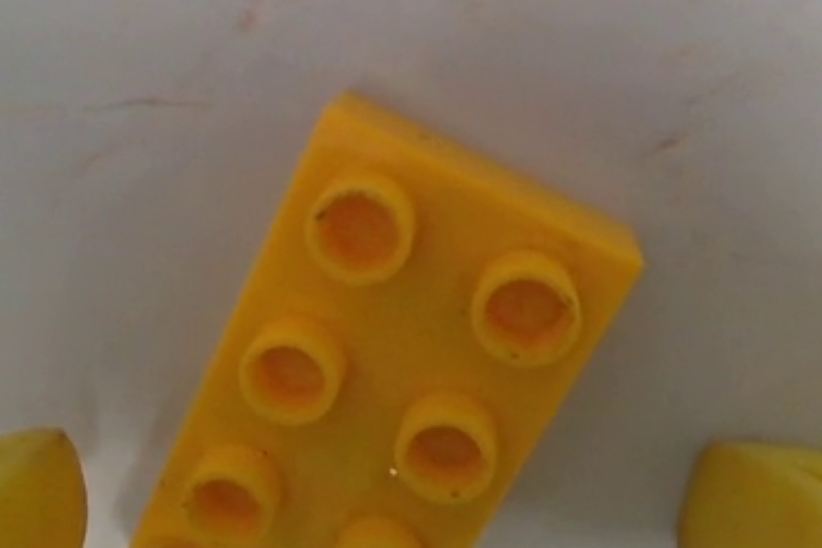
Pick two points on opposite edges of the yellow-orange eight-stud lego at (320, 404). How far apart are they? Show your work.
Physical size ≈ 3.1 cm
Edge pixels: (217, 355), (504, 493)
Size in the image = √((504 − 217)² + (493 − 355)²) = 318 px
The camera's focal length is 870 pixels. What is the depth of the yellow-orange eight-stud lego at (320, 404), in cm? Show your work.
Depth = focal length × physical size / size in the image = 870 × 3.1 / 318 = 8.5 cm
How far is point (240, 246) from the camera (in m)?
0.092
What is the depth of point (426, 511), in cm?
8.4
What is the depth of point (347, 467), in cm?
8.3
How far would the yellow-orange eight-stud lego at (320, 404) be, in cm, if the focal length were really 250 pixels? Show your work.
Depth = focal length × physical size / size in the image = 250 × 3.1 / 318 = 2.4 cm
